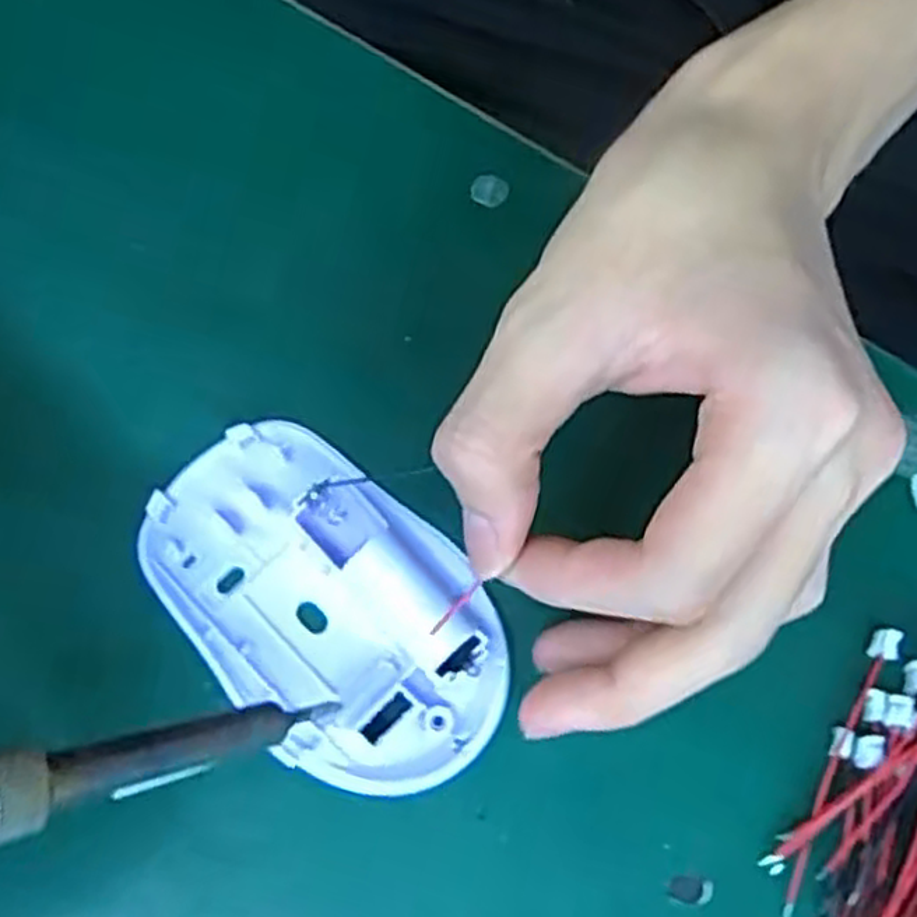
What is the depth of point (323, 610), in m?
0.22
